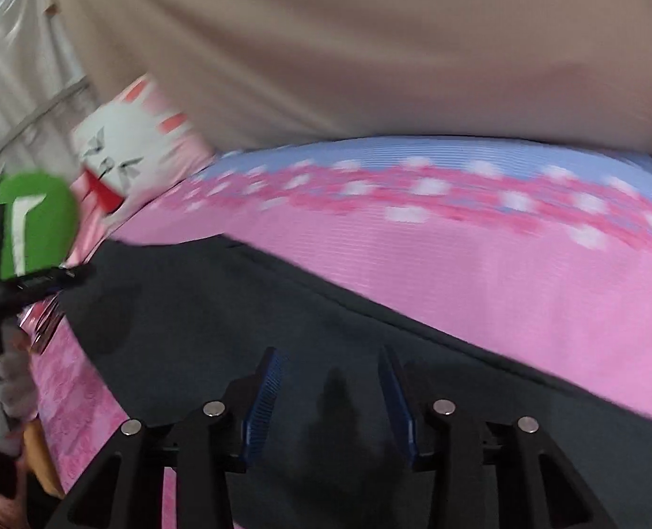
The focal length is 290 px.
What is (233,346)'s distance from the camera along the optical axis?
0.805 feet

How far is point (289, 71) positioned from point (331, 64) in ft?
0.26

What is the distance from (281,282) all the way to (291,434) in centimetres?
14.4

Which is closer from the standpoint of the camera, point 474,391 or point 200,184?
point 474,391

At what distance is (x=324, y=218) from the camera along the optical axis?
348 millimetres

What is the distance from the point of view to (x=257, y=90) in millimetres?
435

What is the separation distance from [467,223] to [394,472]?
0.24 meters

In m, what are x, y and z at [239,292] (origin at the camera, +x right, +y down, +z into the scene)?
(-0.088, 0.028, 0.286)

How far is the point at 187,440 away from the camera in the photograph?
2.32 inches

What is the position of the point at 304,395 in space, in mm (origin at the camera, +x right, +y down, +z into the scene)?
(-16, 94, 195)

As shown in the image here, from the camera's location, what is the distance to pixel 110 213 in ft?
1.92

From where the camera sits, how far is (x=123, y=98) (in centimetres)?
50.1

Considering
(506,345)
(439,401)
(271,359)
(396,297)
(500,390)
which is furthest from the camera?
(396,297)

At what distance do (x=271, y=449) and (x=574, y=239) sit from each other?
0.33 meters

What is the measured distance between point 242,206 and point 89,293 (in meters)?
0.30

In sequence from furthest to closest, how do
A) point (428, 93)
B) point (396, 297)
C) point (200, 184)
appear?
1. point (200, 184)
2. point (428, 93)
3. point (396, 297)

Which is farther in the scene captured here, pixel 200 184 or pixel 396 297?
pixel 200 184

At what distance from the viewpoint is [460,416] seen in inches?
2.61

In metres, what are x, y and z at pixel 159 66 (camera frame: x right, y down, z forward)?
(-0.373, -0.447, 0.459)

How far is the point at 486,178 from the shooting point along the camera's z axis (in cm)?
31.2

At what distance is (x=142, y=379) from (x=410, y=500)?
25.8 cm

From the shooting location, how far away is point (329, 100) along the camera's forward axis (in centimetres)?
39.9

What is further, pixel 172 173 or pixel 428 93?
pixel 172 173
